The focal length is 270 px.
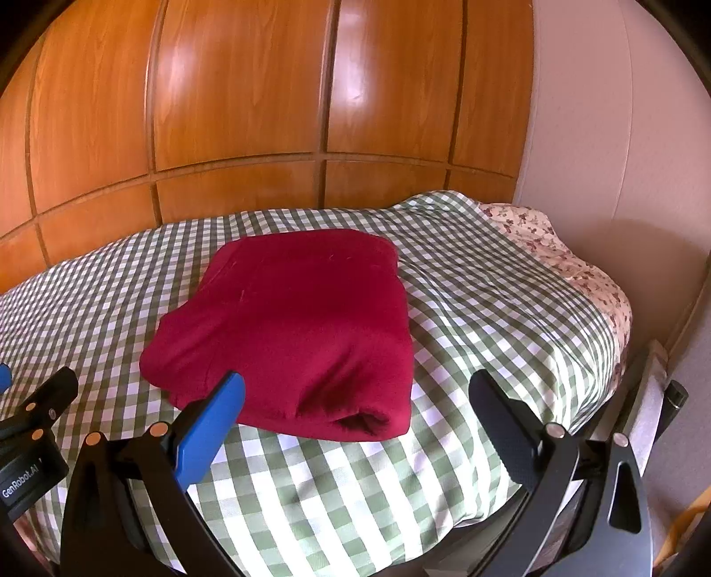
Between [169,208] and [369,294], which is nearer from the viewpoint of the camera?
[369,294]

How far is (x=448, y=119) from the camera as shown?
630 mm

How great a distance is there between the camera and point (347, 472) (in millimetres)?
174

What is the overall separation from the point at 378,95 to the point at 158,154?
0.512 metres

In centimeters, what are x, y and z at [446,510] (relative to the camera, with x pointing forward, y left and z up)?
(16.1, -7.4, -16.6)

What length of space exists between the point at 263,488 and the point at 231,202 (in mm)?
564

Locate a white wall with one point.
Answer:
(622,133)

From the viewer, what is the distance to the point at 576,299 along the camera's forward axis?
40.4 cm

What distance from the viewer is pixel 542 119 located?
2.243ft

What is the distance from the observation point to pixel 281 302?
21.8cm

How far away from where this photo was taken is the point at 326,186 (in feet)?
2.052

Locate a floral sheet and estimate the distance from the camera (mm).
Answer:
(577, 266), 554 mm

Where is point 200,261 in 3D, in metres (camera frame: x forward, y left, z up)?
(0.388, 0.243, 0.061)

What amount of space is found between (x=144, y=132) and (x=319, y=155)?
0.407 metres

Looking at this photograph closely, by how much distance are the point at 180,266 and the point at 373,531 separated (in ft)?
1.406

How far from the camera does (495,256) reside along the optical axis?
0.528m

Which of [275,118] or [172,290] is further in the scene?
[275,118]

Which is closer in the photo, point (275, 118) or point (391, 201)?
point (275, 118)

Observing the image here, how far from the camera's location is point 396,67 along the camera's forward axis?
0.487 metres
